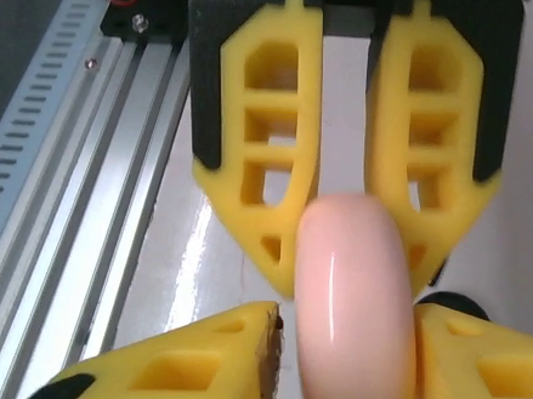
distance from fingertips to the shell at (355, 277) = 22 mm.
